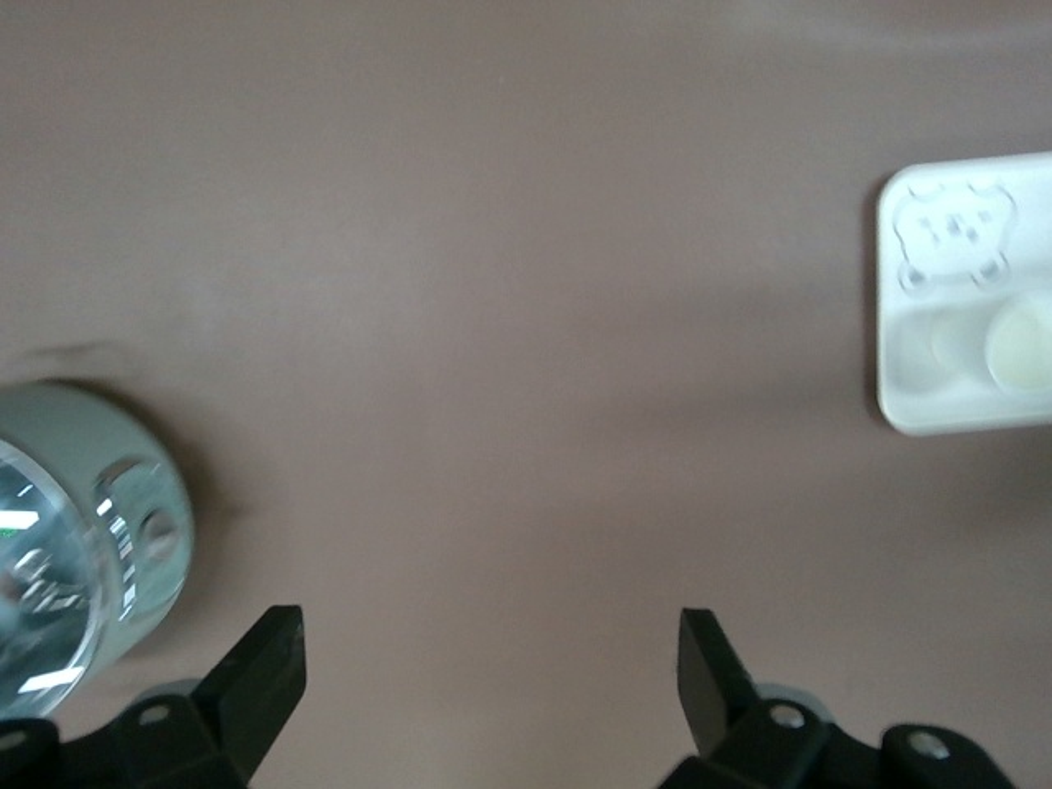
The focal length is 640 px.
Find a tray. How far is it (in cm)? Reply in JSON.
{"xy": [968, 296], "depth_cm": 54.2}
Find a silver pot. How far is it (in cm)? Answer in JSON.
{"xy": [83, 528], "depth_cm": 42.8}
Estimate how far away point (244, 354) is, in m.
0.544
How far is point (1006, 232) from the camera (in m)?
0.534
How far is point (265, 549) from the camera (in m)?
0.572
